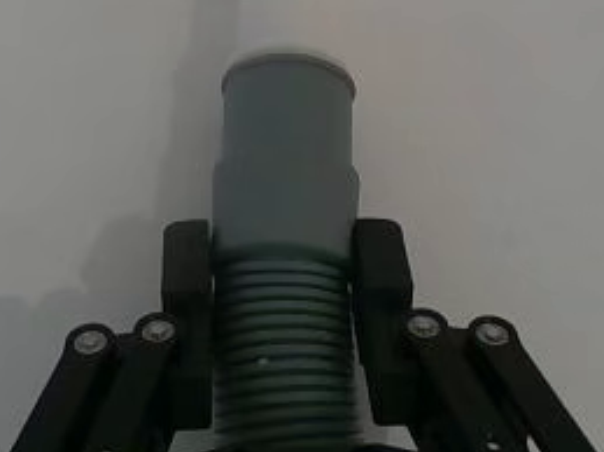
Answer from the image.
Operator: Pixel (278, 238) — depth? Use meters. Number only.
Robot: 0.156
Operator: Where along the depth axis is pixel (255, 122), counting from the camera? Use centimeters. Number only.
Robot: 16.6
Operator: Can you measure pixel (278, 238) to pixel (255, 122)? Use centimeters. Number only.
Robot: 2.3
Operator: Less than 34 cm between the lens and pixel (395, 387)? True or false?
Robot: True
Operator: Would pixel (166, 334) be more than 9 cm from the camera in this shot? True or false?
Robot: True
